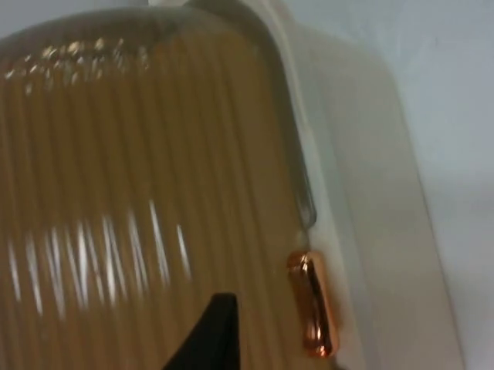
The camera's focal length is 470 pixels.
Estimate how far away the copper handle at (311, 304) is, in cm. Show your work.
Real size: about 1.4 cm
Endpoints: (297, 307), (329, 301)
Size in the image = sqrt((329 - 297)^2 + (307 - 301)^2) = 33 px
Distance from the camera = focal length * real size / size in the image = 470 * 1.4 / 33 = 19.9 cm
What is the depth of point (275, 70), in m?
0.225
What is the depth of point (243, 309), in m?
0.198
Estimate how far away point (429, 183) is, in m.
0.295
